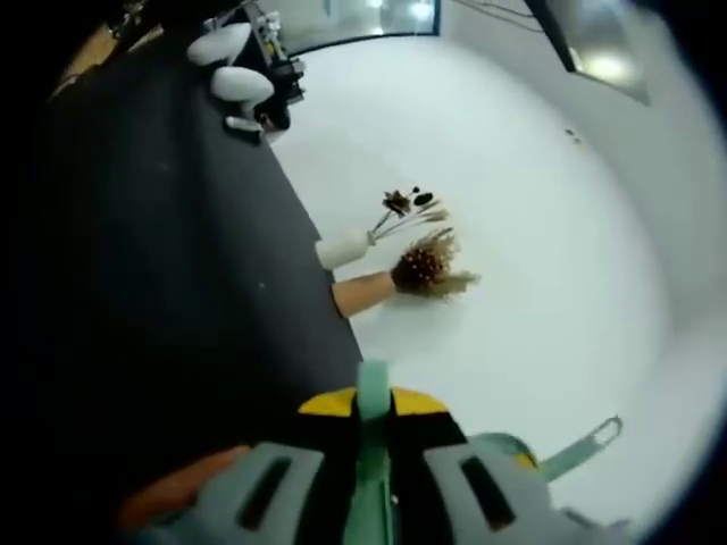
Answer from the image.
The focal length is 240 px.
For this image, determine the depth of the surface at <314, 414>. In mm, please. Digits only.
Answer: 79
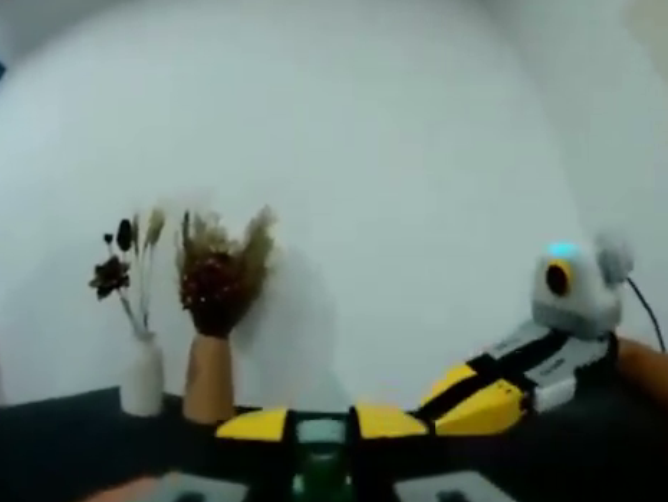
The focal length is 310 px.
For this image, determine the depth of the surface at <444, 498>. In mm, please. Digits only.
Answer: 45
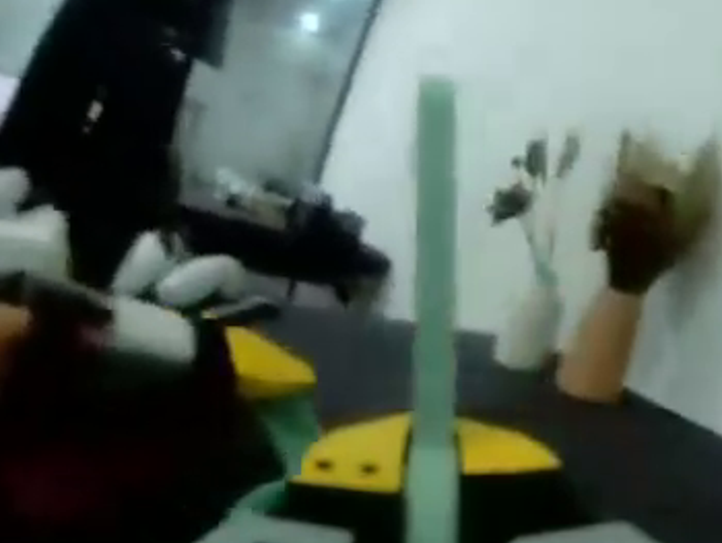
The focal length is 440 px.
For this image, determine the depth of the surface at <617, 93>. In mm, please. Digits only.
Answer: 625
